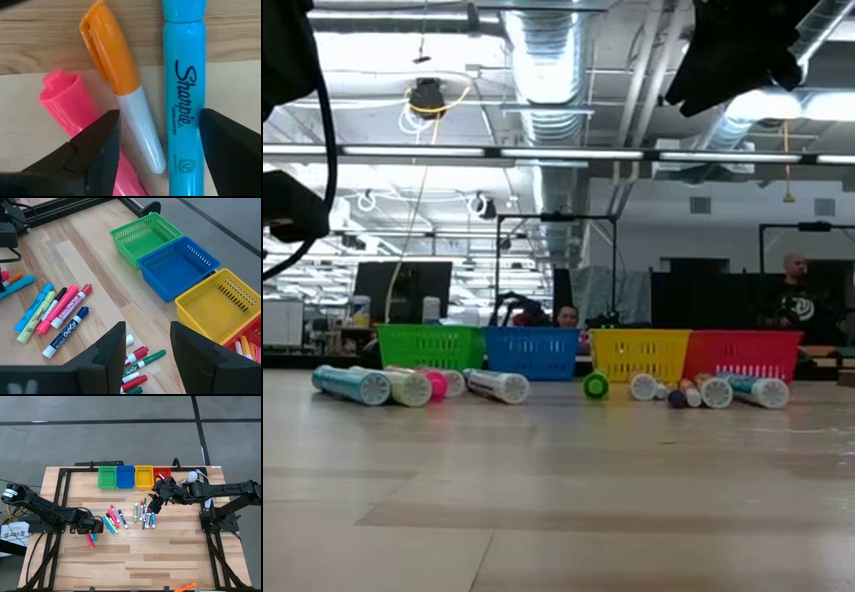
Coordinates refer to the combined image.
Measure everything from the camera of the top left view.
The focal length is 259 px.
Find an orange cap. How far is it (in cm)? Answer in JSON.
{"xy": [122, 91], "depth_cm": 10.6}
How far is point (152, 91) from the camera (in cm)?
12.1
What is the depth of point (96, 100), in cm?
11.8
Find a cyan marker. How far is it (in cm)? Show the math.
Location: (181, 107)
Edge pixels: (165, 71), (205, 71)
Apparent size = 205 - 165 = 40 px
True size ~ 1.7 cm
Distance = focal length * true size / apparent size = 259 * 1.7 / 40 = 11.0 cm
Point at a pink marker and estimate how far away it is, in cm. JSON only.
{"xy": [70, 111], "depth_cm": 10.6}
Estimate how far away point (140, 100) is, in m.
0.111
